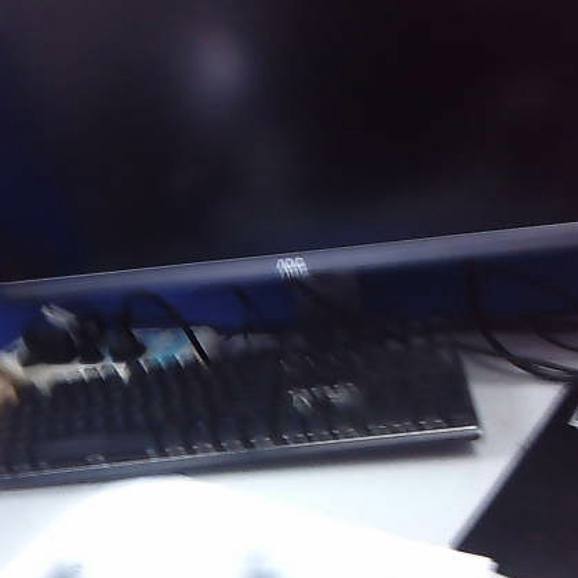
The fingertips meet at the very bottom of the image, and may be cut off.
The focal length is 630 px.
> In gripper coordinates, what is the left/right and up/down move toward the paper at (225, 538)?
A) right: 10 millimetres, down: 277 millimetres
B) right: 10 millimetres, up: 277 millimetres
A) right: 10 millimetres, down: 277 millimetres
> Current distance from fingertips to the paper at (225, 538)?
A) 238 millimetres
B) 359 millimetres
B) 359 millimetres
